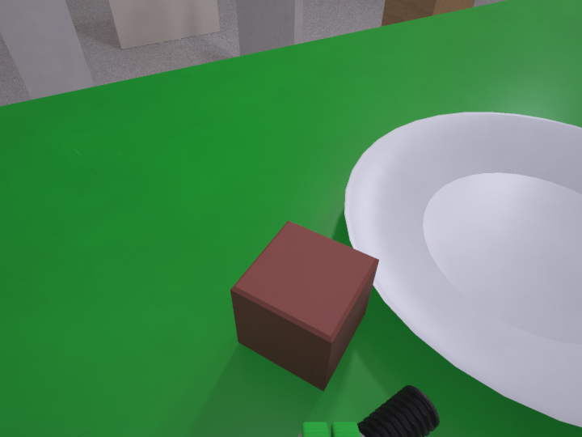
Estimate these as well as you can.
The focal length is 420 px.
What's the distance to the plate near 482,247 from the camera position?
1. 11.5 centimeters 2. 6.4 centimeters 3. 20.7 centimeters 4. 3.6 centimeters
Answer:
3. 20.7 centimeters
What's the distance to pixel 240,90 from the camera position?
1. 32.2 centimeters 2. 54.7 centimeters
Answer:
1. 32.2 centimeters
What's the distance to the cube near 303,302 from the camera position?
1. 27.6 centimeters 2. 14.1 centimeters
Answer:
2. 14.1 centimeters
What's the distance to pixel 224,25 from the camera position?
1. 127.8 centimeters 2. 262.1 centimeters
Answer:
2. 262.1 centimeters
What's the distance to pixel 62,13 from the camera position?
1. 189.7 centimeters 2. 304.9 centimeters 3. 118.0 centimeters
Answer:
3. 118.0 centimeters
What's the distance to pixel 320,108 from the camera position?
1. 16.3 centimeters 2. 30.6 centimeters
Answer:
2. 30.6 centimeters
